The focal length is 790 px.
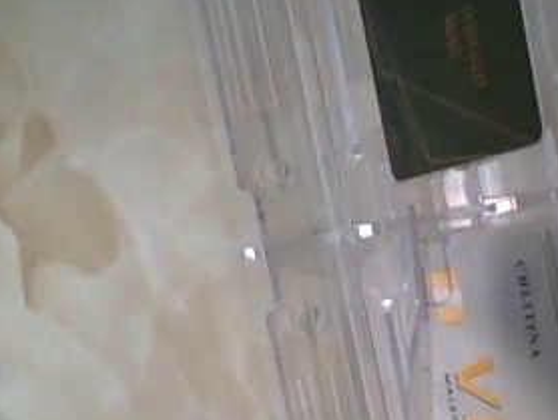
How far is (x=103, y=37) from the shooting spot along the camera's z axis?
0.205m

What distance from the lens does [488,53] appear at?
5.68 inches

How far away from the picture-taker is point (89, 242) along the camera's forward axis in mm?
202

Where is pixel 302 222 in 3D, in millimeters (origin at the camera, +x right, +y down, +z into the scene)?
(6, 3, 204)

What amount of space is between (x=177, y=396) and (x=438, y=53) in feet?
0.346

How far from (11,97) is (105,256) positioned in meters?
0.043

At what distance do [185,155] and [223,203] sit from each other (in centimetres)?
1.5

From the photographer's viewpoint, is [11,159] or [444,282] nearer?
[444,282]

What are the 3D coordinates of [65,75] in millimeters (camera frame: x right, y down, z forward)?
(-50, -31, 204)

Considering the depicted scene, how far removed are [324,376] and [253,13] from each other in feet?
0.305

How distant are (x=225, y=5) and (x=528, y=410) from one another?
124 millimetres

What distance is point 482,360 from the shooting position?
0.504 ft

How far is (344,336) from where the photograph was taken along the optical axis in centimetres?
20.3

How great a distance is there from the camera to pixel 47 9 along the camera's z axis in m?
0.205

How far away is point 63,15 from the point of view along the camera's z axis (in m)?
0.205

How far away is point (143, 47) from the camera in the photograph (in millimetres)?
205

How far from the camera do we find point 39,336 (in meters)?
0.201

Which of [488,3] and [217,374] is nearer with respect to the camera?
[488,3]

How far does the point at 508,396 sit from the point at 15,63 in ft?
0.455

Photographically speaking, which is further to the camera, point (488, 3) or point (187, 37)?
point (187, 37)

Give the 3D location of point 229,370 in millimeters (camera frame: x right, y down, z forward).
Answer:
(-12, 41, 202)
